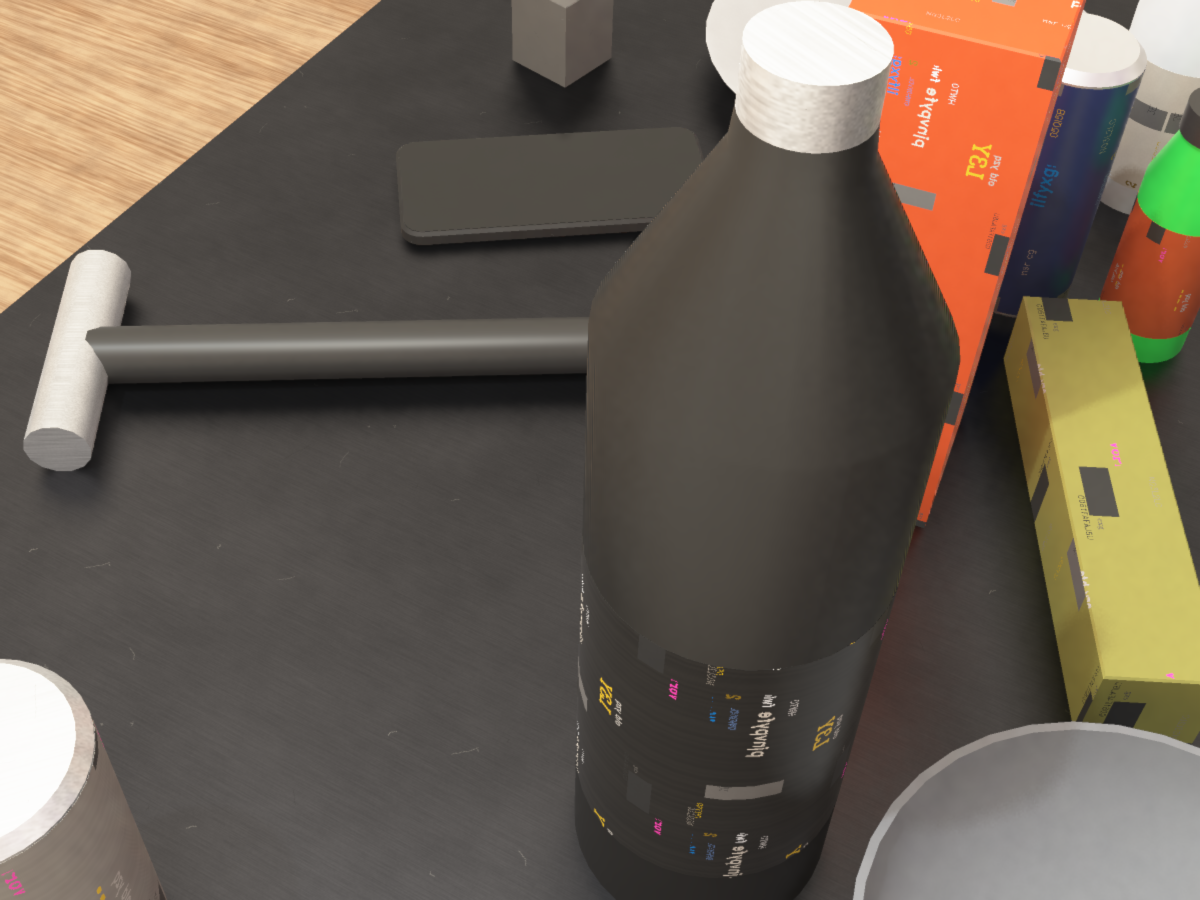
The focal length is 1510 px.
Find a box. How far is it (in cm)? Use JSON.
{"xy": [1105, 519], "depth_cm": 57.4}
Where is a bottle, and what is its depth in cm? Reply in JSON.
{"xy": [752, 477], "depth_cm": 33.1}
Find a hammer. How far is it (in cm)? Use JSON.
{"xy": [256, 354], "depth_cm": 64.8}
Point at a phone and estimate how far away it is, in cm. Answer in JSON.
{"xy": [540, 184], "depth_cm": 75.2}
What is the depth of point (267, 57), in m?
2.43
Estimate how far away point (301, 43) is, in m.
2.46
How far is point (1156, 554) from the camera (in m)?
0.56
